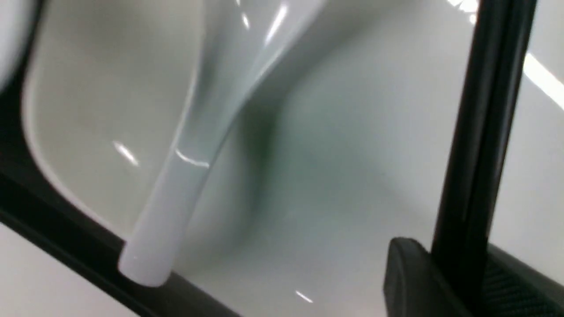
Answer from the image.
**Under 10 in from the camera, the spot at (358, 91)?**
yes

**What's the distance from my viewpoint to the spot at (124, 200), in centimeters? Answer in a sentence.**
The depth of the spot at (124, 200) is 17.1 cm.

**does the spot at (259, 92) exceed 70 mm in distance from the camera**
yes

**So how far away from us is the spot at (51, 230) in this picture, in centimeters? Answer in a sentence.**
The range from the camera to the spot at (51, 230) is 18.2 cm.

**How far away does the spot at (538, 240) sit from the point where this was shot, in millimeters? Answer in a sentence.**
From where the picture was taken, the spot at (538, 240) is about 166 mm away.

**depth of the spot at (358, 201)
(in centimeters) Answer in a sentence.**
In this image, the depth of the spot at (358, 201) is roughly 17.1 cm.

